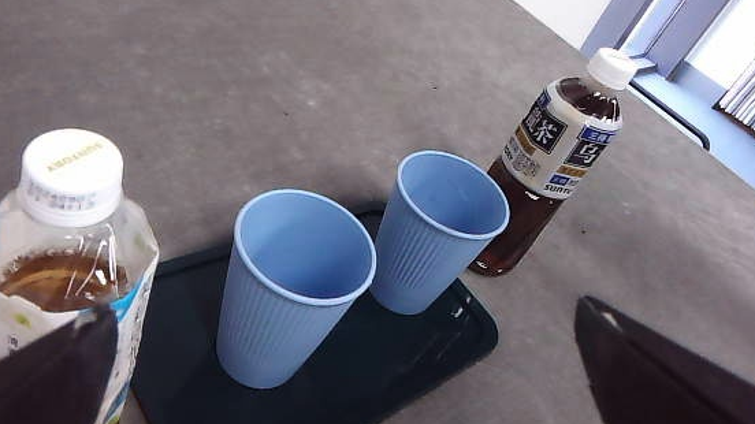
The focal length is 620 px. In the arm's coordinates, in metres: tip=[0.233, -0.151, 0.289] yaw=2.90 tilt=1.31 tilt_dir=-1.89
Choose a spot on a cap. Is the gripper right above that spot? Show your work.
Cap: at (71, 167)
Where the gripper would land: below the image
Gap right in the image ≈ -0.079 m
Gap up in the image ≈ 0.078 m
Image right, in the arm's axes = (cos(yaw), sin(yaw)) = (cos(2.90), sin(2.90)) = (-0.971, 0.239)
Image up, in the arm's axes = (-sin(yaw), cos(yaw)) = (-0.239, -0.971)
Move = gap right × image right + gap up × image up = -0.079 × (-0.971, 0.239) + 0.078 × (-0.239, -0.971) = (0.058, -0.095) m
New position = tip + move = (0.233, -0.151) + (0.058, -0.095) = (0.291, -0.246) m
Distance to move = √(0.058² + (-0.095)²) = 0.111 m
Lined up (within 0.02 m)? 0.111 ≥ 0.02, so no
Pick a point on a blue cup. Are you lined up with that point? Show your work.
Blue cup: at (445, 208)
Where the gripper would land: below the image
Gap right in the image ≈ 0.129 m
Gap up in the image ≈ 0.285 m
Image right, in the arm's axes = (cos(yaw), sin(yaw)) = (cos(2.90), sin(2.90)) = (-0.971, 0.239)
Image up, in the arm's axes = (-sin(yaw), cos(yaw)) = (-0.239, -0.971)
Move = gap right × image right + gap up × image up = 0.129 × (-0.971, 0.239) + 0.285 × (-0.239, -0.971) = (-0.193, -0.246) m
New position = tip + move = (0.233, -0.151) + (-0.193, -0.246) = (0.040, -0.397) m
Distance to move = √((-0.193)² + (-0.246)²) = 0.313 m
Lined up (within 0.02 m)? 0.313 ≥ 0.02, so no
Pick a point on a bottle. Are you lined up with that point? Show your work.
Bottle: at (573, 121)
Where the gripper would land: below the image
Gap right in the image ≈ 0.187 m
Gap up in the image ≈ 0.289 m
Image right, in the arm's axes = (cos(yaw), sin(yaw)) = (cos(2.90), sin(2.90)) = (-0.971, 0.239)
Image up, in the arm's axes = (-sin(yaw), cos(yaw)) = (-0.239, -0.971)
Move = gap right × image right + gap up × image up = 0.187 × (-0.971, 0.239) + 0.289 × (-0.239, -0.971) = (-0.251, -0.236) m
New position = tip + move = (0.233, -0.151) + (-0.251, -0.236) = (-0.018, -0.387) m
Distance to move = √((-0.251)² + (-0.236)²) = 0.345 m
Lined up (within 0.02 m)? 0.345 ≥ 0.02, so no
